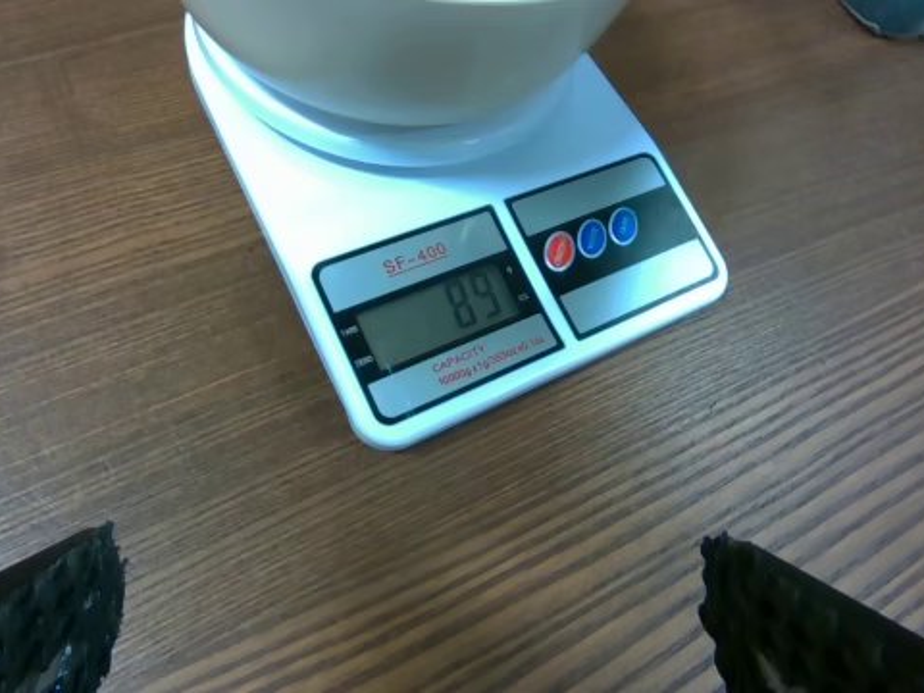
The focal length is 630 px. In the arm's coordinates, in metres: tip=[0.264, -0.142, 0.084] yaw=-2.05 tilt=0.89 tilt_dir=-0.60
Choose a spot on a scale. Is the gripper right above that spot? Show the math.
Scale: at (491, 243)
Spot straight below the gripper: (372, 597)
Gap right in the image ≈ 0.034 m
Gap up in the image ≈ 0.112 m
Image right, in the arm's axes = (cos(yaw), sin(yaw)) = (cos(-2.05), sin(-2.05)) = (-0.461, -0.887)
Image up, in the arm's axes = (-sin(yaw), cos(yaw)) = (0.887, -0.461)
Move = gap right × image right + gap up × image up = 0.034 × (-0.461, -0.887) + 0.112 × (0.887, -0.461) = (0.084, -0.082) m
Goal = tip + move = (0.264, -0.142) + (0.084, -0.082) = (0.348, -0.224) m
Distance to move = √(0.084² + (-0.082)²) = 0.117 m
Lined up (within 0.02 m)? 0.117 ≥ 0.02, so no
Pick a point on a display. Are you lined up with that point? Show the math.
Display: at (428, 318)
Spot straight below the gripper: (372, 597)
Gap right in the image ≈ 0.013 m
Gap up in the image ≈ 0.082 m
Image right, in the arm's axes = (cos(yaw), sin(yaw)) = (cos(-2.05), sin(-2.05)) = (-0.461, -0.887)
Image up, in the arm's axes = (-sin(yaw), cos(yaw)) = (0.887, -0.461)
Move = gap right × image right + gap up × image up = 0.013 × (-0.461, -0.887) + 0.082 × (0.887, -0.461) = (0.067, -0.049) m
Goal = tip + move = (0.264, -0.142) + (0.067, -0.049) = (0.331, -0.191) m
Distance to move = √(0.067² + (-0.049)²) = 0.083 m
Lined up (within 0.02 m)? 0.083 ≥ 0.02, so no
